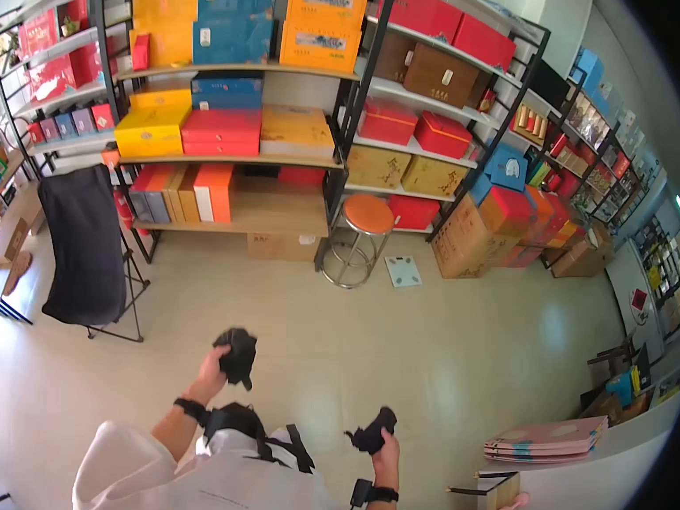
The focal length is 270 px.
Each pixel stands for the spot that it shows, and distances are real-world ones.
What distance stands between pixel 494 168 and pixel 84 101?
250.9cm

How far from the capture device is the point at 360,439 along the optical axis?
0.56m

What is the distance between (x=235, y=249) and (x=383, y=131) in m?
1.09

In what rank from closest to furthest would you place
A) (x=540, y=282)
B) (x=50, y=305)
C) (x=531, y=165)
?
1. (x=50, y=305)
2. (x=531, y=165)
3. (x=540, y=282)

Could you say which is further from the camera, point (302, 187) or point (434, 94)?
point (302, 187)

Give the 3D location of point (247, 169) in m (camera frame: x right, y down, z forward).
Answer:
(-0.530, -0.506, 1.459)

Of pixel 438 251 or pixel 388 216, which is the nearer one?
pixel 388 216

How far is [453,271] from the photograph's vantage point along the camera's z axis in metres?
1.94

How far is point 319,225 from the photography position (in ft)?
4.94

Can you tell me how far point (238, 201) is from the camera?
4.877ft

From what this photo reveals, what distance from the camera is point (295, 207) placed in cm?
153.6

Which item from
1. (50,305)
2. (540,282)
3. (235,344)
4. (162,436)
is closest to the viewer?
(162,436)

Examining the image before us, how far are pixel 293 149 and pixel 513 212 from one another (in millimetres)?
1379

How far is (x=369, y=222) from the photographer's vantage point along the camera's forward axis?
1.37 metres

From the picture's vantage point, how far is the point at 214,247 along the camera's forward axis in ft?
4.89

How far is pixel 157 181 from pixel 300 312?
106.2cm

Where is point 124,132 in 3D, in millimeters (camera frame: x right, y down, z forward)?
(-979, -587, 865)

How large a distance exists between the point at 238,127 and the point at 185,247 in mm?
845

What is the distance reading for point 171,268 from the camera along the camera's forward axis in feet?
4.93

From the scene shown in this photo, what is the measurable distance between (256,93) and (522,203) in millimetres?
1687

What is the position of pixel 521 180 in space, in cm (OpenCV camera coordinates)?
(130.7, -50.5, 154.6)

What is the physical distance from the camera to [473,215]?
1631mm

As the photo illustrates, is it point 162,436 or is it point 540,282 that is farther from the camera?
point 540,282
